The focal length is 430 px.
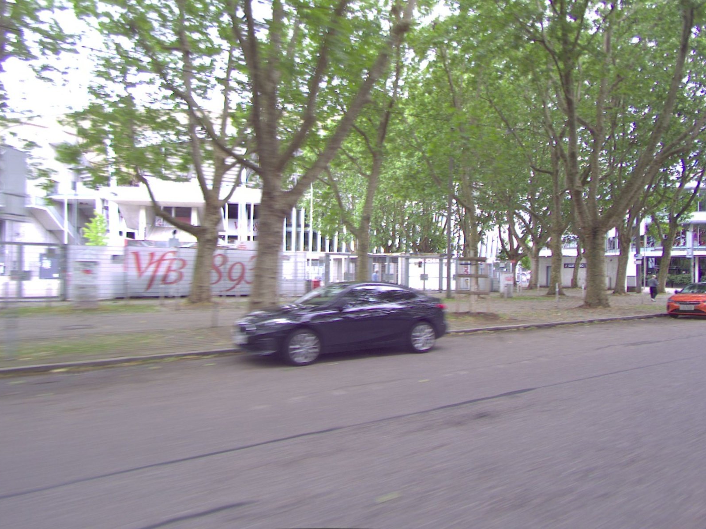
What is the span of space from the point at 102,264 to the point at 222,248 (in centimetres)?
592

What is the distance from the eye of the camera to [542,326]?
1339 centimetres

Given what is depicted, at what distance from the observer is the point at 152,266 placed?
70.6 feet

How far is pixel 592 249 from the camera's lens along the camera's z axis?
1992 cm

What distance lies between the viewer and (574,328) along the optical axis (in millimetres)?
12697

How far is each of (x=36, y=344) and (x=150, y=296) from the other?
12.5m

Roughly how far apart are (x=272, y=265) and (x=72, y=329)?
194 inches

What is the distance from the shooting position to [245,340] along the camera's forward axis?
757 cm

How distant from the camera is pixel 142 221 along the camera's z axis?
5969 centimetres

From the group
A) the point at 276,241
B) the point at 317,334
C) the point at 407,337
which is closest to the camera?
the point at 317,334

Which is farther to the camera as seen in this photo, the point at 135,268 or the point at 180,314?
the point at 135,268

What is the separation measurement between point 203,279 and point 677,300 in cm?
1889

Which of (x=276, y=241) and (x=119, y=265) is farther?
(x=119, y=265)

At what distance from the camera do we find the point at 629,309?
61.3ft

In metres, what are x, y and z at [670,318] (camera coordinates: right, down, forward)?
(11.29, 1.85, 16.14)

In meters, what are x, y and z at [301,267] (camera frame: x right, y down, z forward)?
(-3.19, 0.17, 26.26)

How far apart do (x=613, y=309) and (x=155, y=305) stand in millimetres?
17859

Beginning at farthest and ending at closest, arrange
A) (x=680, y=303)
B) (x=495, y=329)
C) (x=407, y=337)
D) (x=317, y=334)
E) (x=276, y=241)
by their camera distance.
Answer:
(x=680, y=303), (x=495, y=329), (x=276, y=241), (x=407, y=337), (x=317, y=334)

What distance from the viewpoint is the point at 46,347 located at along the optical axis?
7982 millimetres

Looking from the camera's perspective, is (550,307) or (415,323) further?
(550,307)

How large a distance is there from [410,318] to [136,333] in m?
6.13

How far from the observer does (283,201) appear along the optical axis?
36.5 ft

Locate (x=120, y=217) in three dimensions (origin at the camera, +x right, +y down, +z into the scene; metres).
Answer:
(-40.23, -7.71, 72.93)
